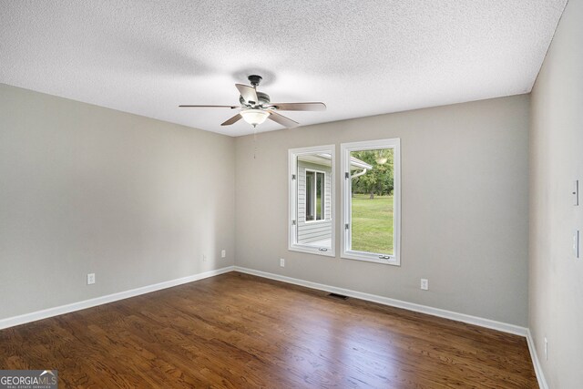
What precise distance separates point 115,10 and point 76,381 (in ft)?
8.79

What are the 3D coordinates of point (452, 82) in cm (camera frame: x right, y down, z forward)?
(158, -110, 299)

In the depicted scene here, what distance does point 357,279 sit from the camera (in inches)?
171

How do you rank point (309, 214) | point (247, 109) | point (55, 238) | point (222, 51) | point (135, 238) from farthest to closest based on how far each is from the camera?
point (309, 214)
point (135, 238)
point (55, 238)
point (247, 109)
point (222, 51)

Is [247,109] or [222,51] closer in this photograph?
[222,51]

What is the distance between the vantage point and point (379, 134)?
4.18 m

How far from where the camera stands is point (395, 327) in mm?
3338

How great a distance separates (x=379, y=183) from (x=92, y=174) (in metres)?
3.79

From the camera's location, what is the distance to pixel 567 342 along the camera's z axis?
1.70 meters

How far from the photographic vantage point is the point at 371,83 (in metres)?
3.05

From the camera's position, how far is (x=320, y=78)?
296 cm

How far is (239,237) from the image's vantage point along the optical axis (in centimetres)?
581

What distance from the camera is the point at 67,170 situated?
3.65m

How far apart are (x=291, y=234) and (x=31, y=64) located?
3.80 m

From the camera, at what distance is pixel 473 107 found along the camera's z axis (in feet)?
11.5

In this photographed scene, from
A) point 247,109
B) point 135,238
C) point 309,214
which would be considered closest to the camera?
point 247,109

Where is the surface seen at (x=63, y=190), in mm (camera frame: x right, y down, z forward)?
(-2710, -43, 3605)

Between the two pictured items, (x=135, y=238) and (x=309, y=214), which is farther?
(x=309, y=214)

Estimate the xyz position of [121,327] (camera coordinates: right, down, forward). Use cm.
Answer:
(-184, 144, 329)

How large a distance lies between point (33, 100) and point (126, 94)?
101 centimetres

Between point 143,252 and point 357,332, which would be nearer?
point 357,332

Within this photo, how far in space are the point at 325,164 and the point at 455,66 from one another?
290cm

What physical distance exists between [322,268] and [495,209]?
244cm
